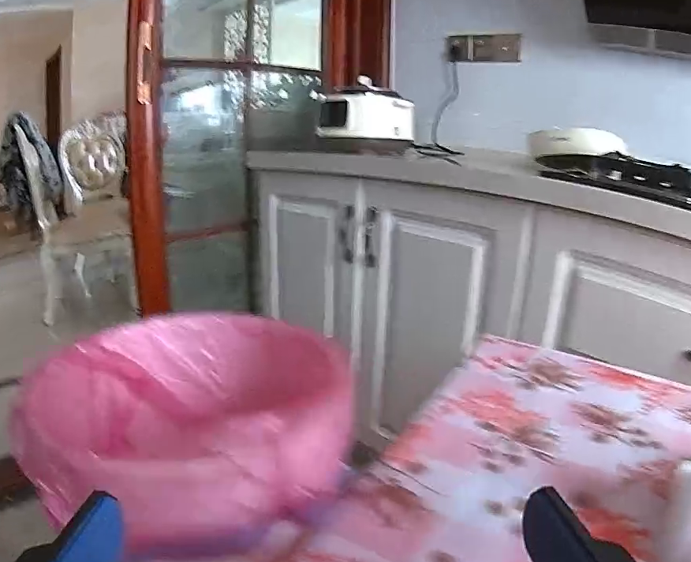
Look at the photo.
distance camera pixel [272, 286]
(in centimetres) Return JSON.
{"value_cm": 132.6}

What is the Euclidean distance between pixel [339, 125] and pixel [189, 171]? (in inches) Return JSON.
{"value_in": 17.2}

